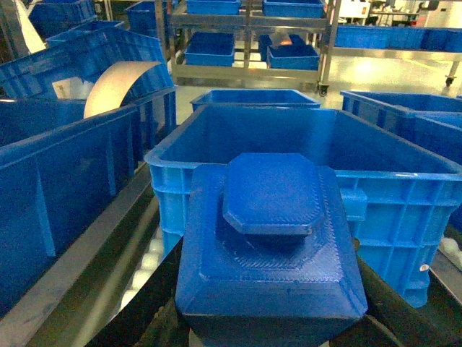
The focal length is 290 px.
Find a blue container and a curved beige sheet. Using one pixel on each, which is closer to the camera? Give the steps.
Blue container: pixel (304, 296), depth ~ 6.0 cm
Curved beige sheet: pixel (110, 90), depth ~ 59.1 cm
Depths: 6.0 < 59.1
Closer: blue container
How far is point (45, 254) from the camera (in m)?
0.37
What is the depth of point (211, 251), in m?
0.06
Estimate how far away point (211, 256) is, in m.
0.06
